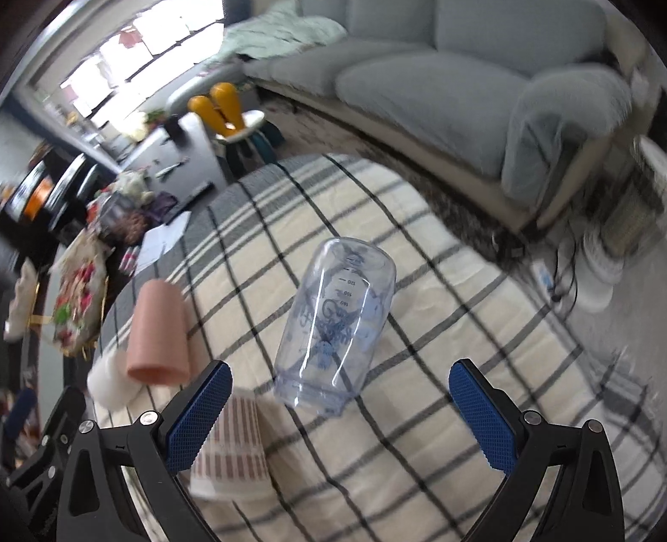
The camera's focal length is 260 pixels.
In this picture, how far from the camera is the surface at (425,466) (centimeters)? Roughly 15.3 cm
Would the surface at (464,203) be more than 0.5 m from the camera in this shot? Yep
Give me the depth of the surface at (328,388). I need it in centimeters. Roughly 15.7 cm
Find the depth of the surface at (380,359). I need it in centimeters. Roughly 20.7 cm
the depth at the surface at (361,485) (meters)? Roughly 0.157 m
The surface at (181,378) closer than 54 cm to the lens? Yep
